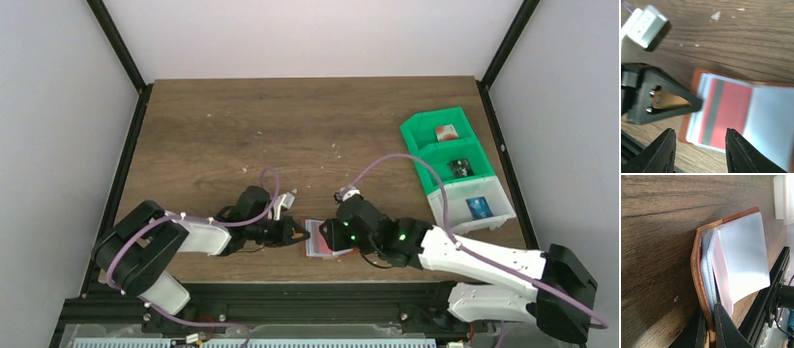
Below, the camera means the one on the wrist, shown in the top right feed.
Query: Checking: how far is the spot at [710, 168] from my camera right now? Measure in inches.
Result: approximately 7.9 inches
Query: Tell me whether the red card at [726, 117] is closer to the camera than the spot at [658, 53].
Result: yes
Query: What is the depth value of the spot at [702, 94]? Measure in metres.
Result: approximately 0.185 metres
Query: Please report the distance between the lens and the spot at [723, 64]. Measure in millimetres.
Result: approximately 220 millimetres
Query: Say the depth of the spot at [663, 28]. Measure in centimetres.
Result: approximately 14.7 centimetres
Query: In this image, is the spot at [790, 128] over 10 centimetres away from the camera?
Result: yes
